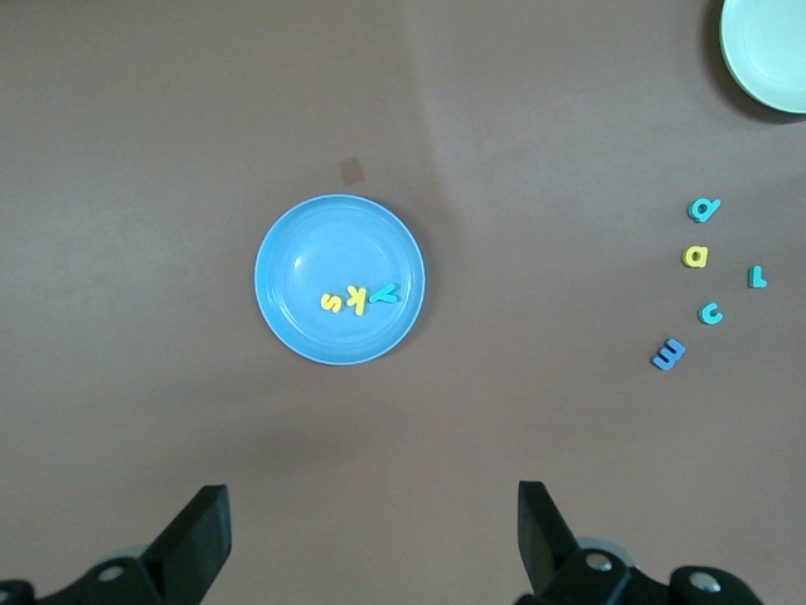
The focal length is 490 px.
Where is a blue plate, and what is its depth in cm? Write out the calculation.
Location: (336, 245)
Edges: (279, 219), (400, 340)
Size in pixels = √((400 - 279)² + (340 - 219)²) = 171 px
Real size ≈ 19.9 cm
Depth = focal length × real size / size in pixels = 490 × 19.9 / 171 = 57.0 cm
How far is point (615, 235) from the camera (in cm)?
57.7
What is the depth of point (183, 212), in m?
0.587
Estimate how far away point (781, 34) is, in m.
0.539
